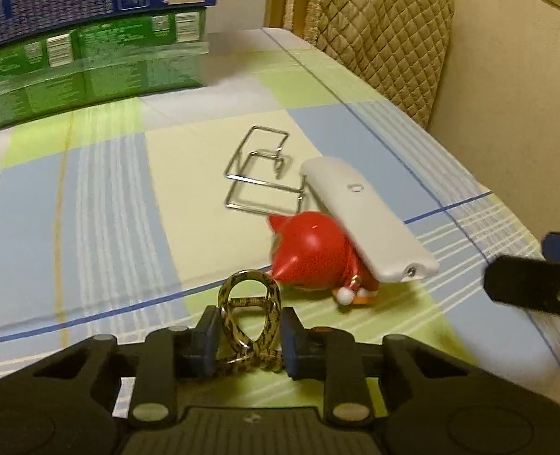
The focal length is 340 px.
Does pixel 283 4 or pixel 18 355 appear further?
pixel 283 4

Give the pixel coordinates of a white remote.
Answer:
[365,220]

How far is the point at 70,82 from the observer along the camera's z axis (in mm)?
283

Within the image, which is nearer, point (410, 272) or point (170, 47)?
point (410, 272)

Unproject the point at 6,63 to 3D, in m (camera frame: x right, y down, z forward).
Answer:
(-0.265, -0.166, 0.228)

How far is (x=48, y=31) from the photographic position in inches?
9.22

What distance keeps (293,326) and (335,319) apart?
0.083 metres

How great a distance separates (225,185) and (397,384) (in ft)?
0.679

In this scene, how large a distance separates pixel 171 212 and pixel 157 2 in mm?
215

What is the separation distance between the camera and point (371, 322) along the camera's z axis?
0.197 meters

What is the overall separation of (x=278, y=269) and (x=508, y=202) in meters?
0.799

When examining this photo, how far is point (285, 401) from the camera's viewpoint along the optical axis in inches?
6.26

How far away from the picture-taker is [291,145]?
1.002 feet

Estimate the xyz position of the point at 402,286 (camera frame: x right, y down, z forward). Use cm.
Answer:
(8.2, 3.9, 21.7)

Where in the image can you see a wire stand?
[260,169]

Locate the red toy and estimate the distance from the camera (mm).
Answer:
(313, 252), 179 mm

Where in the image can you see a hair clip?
[250, 307]

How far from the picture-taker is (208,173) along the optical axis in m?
0.264

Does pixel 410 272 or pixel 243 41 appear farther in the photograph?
pixel 243 41

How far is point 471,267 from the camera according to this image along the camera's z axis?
23.6 centimetres

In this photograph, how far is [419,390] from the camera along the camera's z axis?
0.214ft
